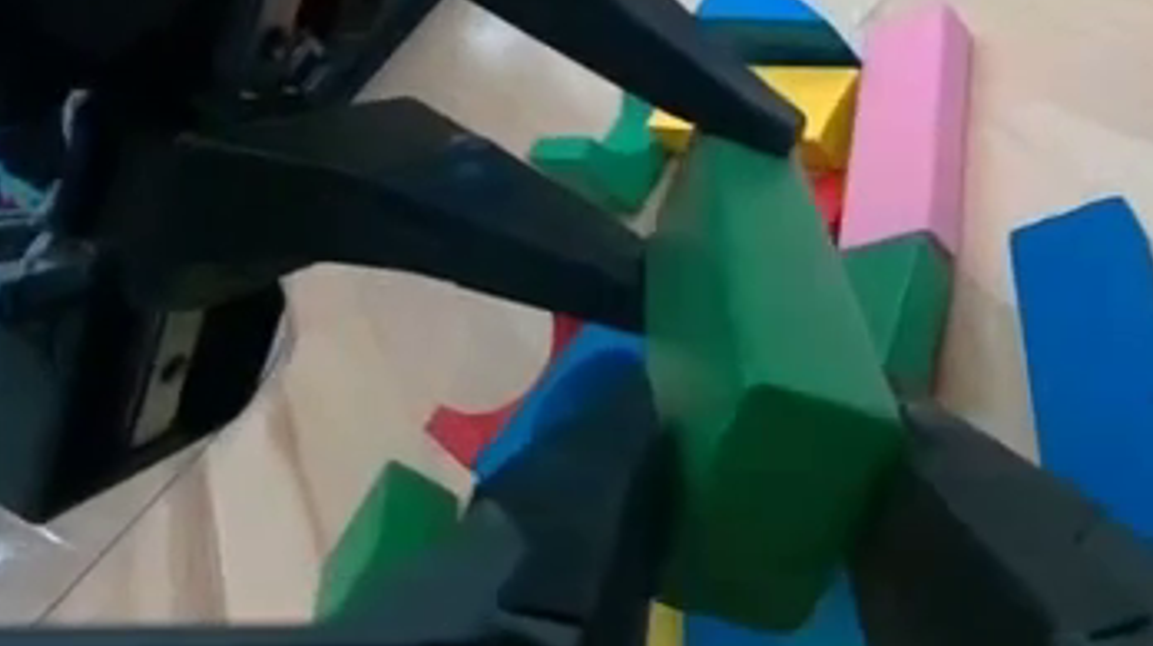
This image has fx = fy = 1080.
Seen from the wrist camera, is moving the blue block @ <1101, 352> toward the pink block @ <902, 163> a move to the right or to the left?
Left.
In the image, to move the pink block @ <902, 163> to the green block @ <776, 405>, is the direction down or up?
Down.
To be horizontally centred in the wrist-camera photo, does the green block @ <776, 405> need to move right or left?
Left.
What depth direction, closer to the camera or farther from it, takes the green block @ <776, 405> to the blue block @ <1101, 352>?
Farther.
Up or down in the image: which way must the blue block @ <1101, 352> move to reach the pink block @ <902, 163>?
Up.
Is the pink block @ <902, 163> too wide for gripper fingers that max out at 50 millimeters? Yes or no?
No.
which direction in depth does the pink block @ <902, 163> travel to get to the green block @ <776, 405>: farther from the camera or closer to it?
Closer.
